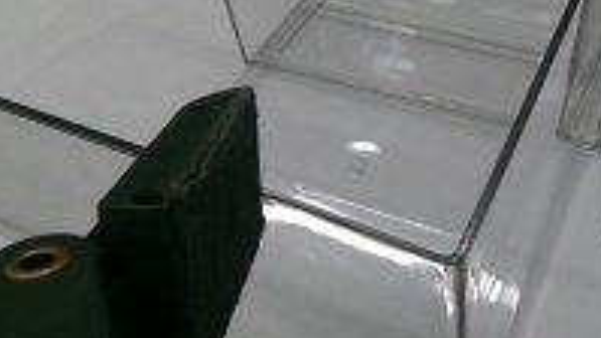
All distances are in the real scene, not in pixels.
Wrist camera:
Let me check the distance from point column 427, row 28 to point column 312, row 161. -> roughly 0.091 metres
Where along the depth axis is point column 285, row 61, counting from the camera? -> roughly 0.293 metres
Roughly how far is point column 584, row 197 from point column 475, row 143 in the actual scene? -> roughly 0.045 metres
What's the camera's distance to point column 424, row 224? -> roughly 0.222 metres
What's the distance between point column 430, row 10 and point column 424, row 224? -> roughly 0.122 metres
